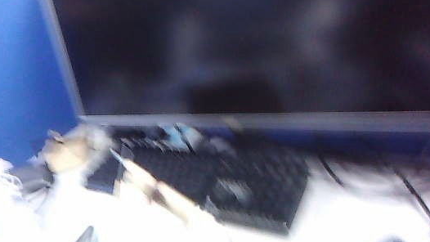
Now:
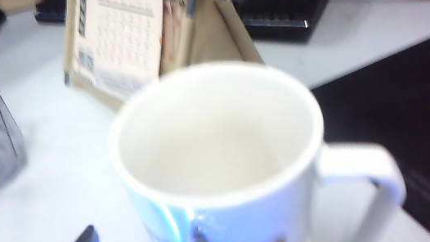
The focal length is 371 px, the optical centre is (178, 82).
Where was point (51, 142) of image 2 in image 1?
out of view
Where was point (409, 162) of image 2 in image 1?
out of view
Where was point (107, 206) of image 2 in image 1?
out of view
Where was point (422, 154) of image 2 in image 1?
out of view
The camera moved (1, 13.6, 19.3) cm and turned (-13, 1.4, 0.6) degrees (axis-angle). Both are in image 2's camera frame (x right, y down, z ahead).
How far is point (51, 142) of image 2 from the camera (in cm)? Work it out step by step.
Same point in image 1: out of view, so can't triangulate
Depth by eye ≈ 34.8 cm
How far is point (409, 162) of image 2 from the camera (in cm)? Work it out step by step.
Same point in image 1: out of view, so can't triangulate
Depth by eye ≈ 25.4 cm
